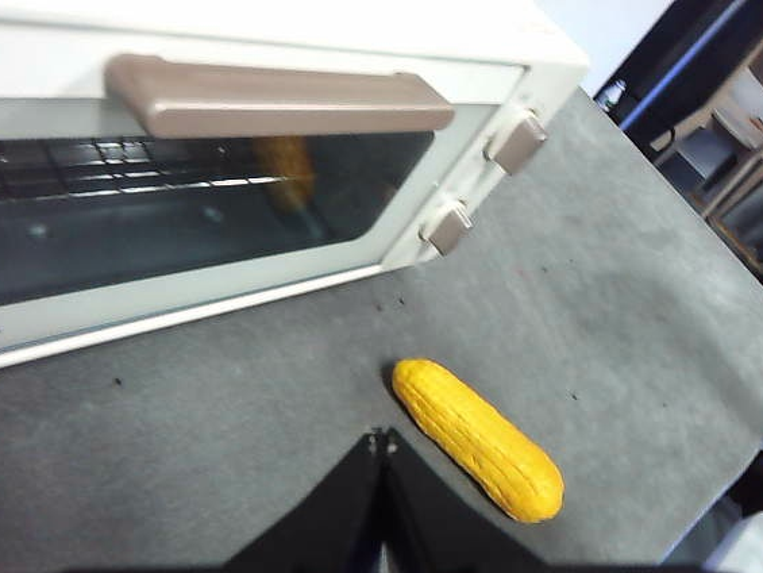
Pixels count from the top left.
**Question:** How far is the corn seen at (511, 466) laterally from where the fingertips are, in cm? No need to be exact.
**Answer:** right 8 cm

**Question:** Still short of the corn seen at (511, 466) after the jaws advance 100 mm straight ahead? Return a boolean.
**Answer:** true

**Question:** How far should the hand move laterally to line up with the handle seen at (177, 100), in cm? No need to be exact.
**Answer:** left 6 cm

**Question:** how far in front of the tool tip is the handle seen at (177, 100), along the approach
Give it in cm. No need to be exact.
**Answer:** 7 cm

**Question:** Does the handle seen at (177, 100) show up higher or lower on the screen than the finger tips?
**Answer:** higher

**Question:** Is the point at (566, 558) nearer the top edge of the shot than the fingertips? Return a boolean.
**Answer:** false

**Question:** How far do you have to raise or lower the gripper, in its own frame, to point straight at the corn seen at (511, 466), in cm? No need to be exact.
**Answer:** down 14 cm

